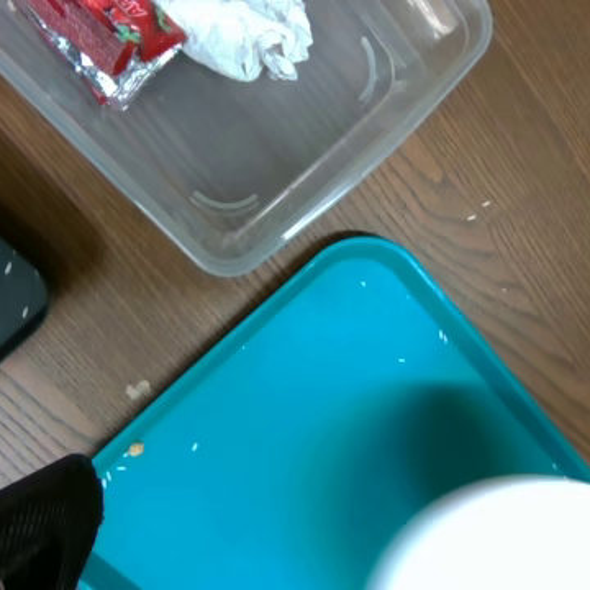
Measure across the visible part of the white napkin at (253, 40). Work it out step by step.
Physical size: about 6.5 cm
Opposite edges: (189, 40), (312, 40)
Size in the image = 312 - 189 = 123 px
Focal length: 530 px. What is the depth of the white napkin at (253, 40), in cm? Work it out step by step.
Distance from the camera = focal length * physical size / size in the image = 530 * 6.5 / 123 = 28.0 cm
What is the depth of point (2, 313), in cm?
30.0
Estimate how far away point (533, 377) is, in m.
0.407
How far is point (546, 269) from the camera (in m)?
0.396
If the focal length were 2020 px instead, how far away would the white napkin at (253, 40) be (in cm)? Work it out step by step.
Distance from the camera = focal length * physical size / size in the image = 2020 * 6.5 / 123 = 106.7 cm
